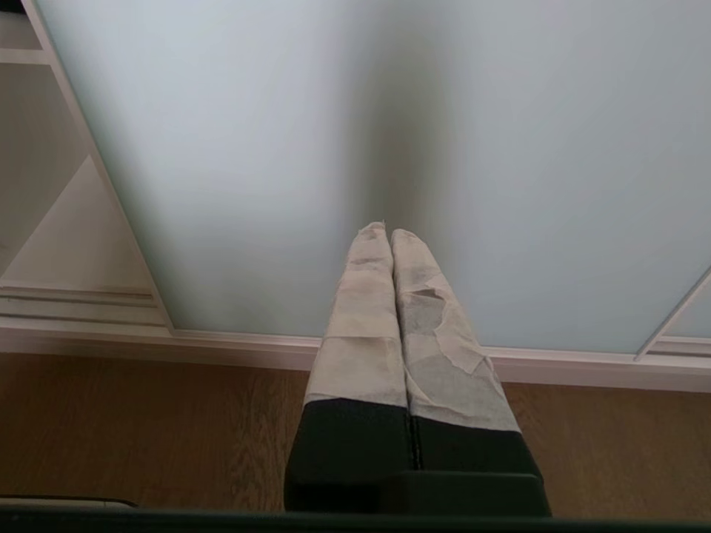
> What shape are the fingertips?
They are long and taper to narrow, rounded tips.
> What's the distance to the wooden floor at 88,430 from the camera position?
About 78.7 cm
> How far is it from the spot at 422,190 over to the wooden floor at 88,430?
About 66.6 cm
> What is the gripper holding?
Nothing, it's empty.
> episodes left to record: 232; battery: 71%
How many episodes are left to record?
There are 232 episodes left to record.
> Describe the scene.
A gripper with dark fingers wrapped in pale, worn tape points towards a large, smooth, pale blue-green panel with a light frame. Below the panel is a brown wooden floor, and part of a white shelving unit is visible on the left.
> Of the two, the spot at 569,221 and the spot at 557,391, which one is farther back?
The spot at 557,391
